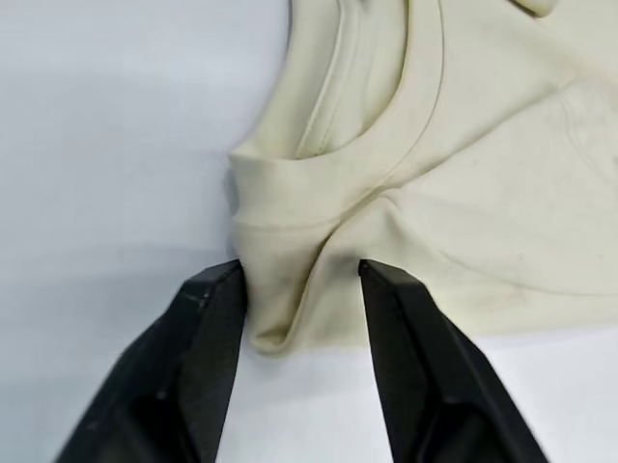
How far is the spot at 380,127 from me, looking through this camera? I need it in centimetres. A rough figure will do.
The camera is 10 centimetres from the spot at 380,127.
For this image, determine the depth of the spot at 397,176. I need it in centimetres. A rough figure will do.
Estimated at 11 centimetres.
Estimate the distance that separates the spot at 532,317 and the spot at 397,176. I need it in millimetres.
Around 93 millimetres, point to point.
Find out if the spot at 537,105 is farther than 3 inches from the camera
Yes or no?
Yes
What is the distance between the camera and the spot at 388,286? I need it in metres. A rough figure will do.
It's roughly 0.07 metres from the lens.
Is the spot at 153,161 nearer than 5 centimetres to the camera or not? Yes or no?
No
